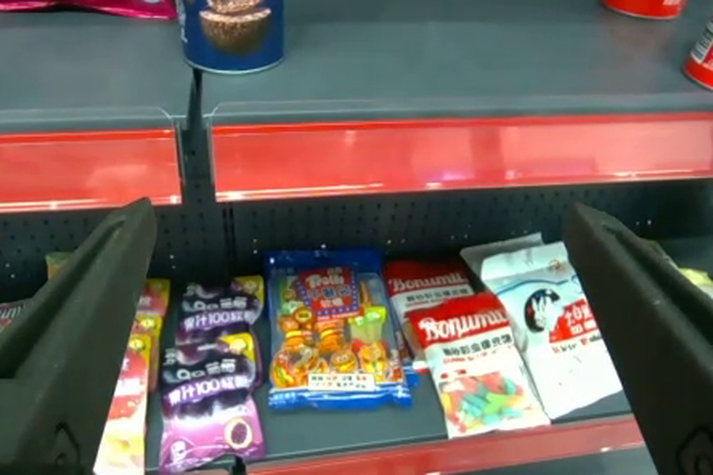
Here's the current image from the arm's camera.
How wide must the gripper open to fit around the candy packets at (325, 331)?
15.9 cm
